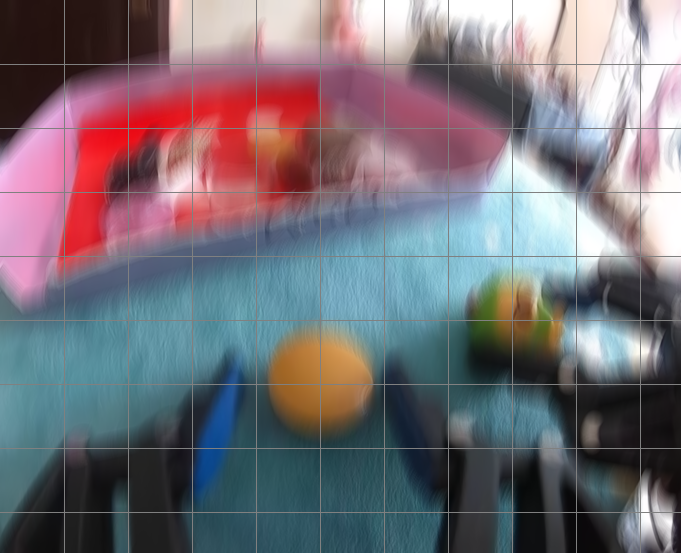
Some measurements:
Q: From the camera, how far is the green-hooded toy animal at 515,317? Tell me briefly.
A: Depth: 12.7 cm.
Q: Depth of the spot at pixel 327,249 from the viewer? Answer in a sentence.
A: I'd say 17.6 cm.
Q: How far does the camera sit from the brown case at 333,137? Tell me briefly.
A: Somewhere near 23.5 cm.
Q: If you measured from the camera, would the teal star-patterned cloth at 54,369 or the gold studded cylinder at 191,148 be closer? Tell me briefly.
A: The teal star-patterned cloth, it seems.
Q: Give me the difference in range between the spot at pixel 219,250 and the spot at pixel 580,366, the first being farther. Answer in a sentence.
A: My estimate is 3.6 cm.
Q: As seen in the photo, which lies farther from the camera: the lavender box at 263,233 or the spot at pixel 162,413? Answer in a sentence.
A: I think the lavender box at 263,233.
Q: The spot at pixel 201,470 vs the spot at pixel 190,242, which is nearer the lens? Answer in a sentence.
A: The spot at pixel 201,470 is nearer the lens.
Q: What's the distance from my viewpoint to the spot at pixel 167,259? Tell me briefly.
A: Looks like 12.1 cm.
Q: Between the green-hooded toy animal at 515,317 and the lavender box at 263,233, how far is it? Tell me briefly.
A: Roughly 11.8 cm in a straight line.
